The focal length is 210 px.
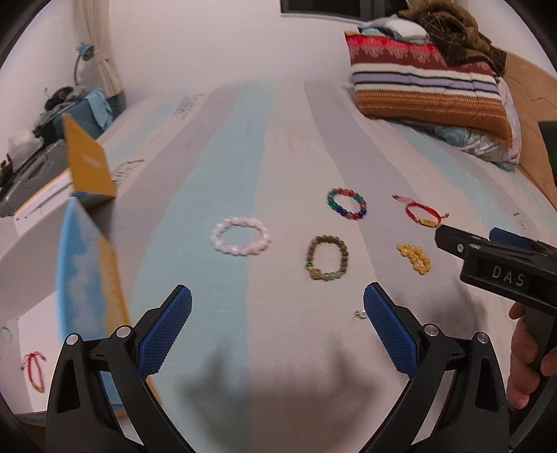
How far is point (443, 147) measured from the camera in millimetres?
533

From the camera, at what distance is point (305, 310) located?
20.8 centimetres

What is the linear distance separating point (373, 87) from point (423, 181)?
463 millimetres

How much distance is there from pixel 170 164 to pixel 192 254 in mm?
295

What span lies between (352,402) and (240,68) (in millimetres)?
1256

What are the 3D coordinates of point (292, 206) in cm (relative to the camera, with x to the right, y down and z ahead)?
(2.3, -3.4, 31.9)

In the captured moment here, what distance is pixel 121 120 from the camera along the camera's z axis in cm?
76.4

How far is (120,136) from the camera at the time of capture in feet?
2.134

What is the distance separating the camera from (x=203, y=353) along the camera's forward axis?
178 millimetres

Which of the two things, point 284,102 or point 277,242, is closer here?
point 277,242

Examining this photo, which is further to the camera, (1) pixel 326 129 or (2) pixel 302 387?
(1) pixel 326 129

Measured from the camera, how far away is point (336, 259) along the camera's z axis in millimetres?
249

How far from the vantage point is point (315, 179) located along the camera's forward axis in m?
0.369

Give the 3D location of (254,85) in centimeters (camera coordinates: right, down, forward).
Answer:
(-11.2, -70.7, 88.3)

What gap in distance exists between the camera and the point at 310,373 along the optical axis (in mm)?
164

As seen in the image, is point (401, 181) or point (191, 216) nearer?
point (191, 216)

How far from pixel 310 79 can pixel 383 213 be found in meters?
0.986

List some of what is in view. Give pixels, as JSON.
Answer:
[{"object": "pink bracelet", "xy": [240, 236]}, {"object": "open box", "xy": [87, 258]}]
